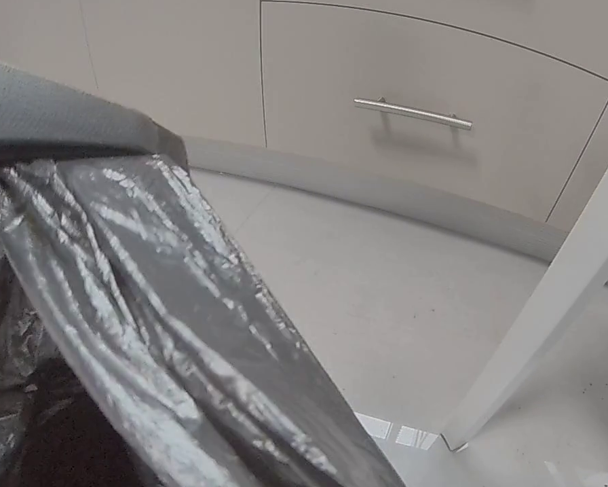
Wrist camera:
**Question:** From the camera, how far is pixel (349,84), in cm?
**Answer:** 47.2

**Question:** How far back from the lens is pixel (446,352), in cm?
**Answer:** 41.8

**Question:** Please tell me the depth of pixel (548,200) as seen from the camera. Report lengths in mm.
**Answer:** 422

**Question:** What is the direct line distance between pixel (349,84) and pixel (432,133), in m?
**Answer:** 0.130

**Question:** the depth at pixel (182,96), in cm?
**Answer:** 60.2

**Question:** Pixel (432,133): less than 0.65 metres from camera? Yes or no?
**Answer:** Yes

